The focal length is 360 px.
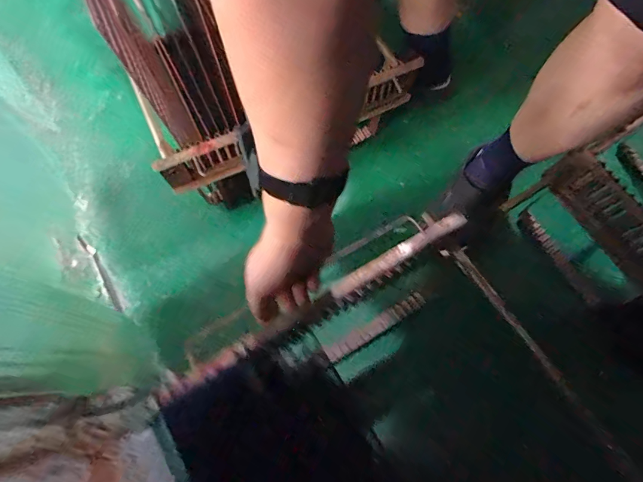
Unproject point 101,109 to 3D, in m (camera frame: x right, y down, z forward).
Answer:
(-0.444, -0.265, 0.733)

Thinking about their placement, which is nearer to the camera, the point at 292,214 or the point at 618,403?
the point at 292,214

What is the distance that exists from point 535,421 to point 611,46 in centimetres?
38.4

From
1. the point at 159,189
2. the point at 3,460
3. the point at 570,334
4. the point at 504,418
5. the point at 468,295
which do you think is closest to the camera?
the point at 3,460

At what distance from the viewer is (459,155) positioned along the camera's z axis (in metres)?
0.617

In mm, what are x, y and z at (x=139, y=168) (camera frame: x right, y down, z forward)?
(-352, -140, 703)

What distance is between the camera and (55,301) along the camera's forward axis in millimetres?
591

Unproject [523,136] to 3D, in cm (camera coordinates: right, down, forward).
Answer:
(28.3, -14.7, 50.3)

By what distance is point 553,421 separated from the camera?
0.390 m

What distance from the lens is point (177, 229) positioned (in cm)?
67.0

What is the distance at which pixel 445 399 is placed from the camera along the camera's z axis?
1.609 ft

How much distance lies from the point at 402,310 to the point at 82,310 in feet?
1.731

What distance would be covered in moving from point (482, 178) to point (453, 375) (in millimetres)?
316

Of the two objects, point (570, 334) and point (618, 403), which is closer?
point (618, 403)

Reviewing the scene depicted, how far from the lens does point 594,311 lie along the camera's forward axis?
0.483 m

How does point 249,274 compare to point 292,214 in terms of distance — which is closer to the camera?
point 292,214

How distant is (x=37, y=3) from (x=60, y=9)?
0.145ft

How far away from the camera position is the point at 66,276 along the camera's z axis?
613 millimetres

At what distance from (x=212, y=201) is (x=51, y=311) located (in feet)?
1.010

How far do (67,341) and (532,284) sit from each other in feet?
2.537

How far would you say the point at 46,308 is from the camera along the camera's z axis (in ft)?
1.899

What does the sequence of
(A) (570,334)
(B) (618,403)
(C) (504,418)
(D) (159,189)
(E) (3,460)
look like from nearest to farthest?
(E) (3,460) < (B) (618,403) < (C) (504,418) < (A) (570,334) < (D) (159,189)

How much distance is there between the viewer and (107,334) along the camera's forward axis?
1.921 ft
